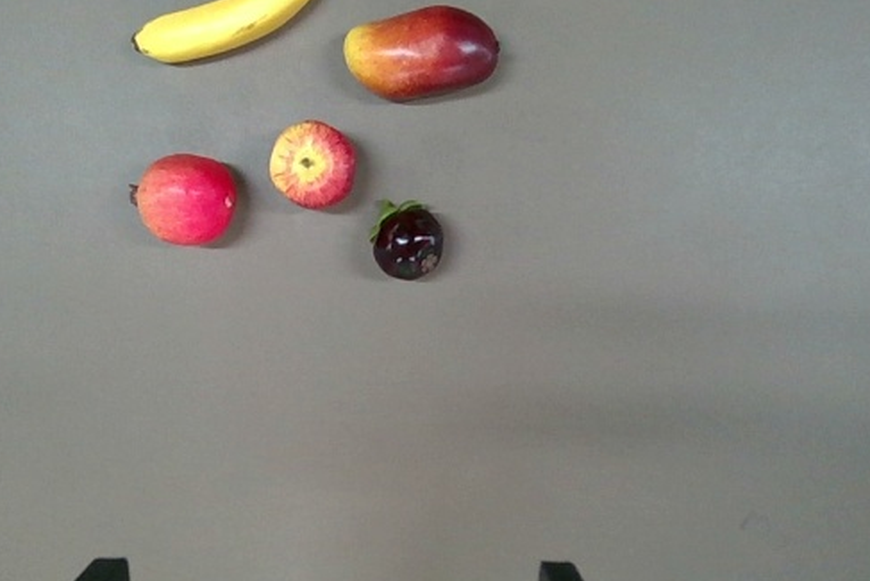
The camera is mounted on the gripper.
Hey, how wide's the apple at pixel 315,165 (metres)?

Probably around 0.067 m.

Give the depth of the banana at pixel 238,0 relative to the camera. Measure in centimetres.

55.0 cm, roughly.

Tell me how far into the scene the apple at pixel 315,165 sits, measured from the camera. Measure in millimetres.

The depth is 543 mm.

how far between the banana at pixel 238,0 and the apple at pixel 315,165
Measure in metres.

Approximately 0.148 m.

